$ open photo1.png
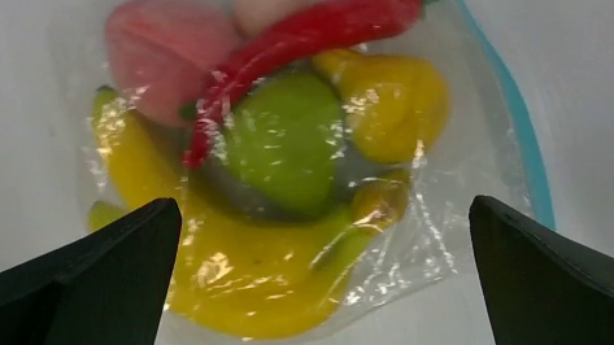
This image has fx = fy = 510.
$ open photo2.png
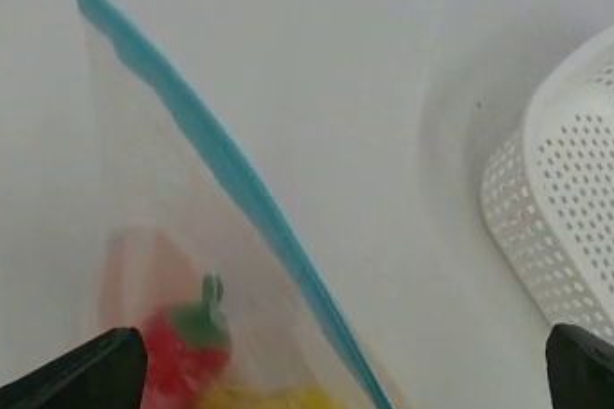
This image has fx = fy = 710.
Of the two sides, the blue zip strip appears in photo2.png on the left.
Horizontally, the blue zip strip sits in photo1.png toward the right.
